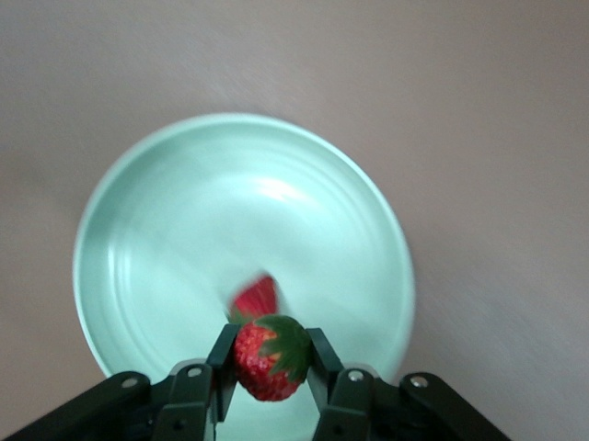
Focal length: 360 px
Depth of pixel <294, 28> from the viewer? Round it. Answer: 0.21 meters
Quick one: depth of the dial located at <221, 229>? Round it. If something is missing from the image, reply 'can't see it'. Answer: can't see it
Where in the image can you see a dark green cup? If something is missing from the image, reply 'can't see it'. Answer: can't see it
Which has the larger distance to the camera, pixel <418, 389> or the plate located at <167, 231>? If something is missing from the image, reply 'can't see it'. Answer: the plate located at <167, 231>
